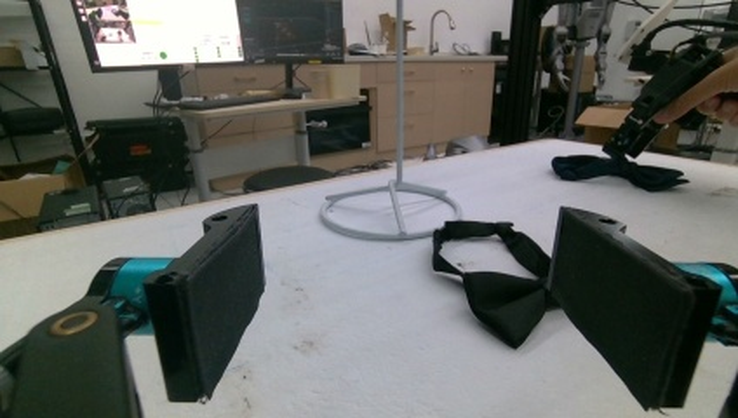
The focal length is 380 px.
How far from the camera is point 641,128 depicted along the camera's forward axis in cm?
41.8

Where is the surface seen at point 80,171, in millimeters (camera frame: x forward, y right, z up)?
(2182, -1681, 218)

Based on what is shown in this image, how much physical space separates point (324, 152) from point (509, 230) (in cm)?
275.0

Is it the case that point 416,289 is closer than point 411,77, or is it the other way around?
point 416,289

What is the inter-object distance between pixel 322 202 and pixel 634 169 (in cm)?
36.5

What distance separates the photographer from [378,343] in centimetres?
19.8

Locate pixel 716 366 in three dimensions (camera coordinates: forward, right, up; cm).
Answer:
(17.7, 16.3, -7.4)

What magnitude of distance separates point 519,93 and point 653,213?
1241 millimetres

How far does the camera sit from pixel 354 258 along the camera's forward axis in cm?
28.6

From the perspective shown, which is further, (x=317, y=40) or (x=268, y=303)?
(x=317, y=40)

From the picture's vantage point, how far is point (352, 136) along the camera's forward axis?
306.9cm

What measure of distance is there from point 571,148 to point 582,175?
183 millimetres

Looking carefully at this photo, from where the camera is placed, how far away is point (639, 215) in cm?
35.2

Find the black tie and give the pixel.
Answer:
(500, 288)

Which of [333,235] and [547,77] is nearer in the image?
[333,235]

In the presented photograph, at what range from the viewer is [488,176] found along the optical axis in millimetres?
482

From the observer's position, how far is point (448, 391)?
0.17 metres

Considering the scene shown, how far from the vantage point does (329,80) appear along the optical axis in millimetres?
1677
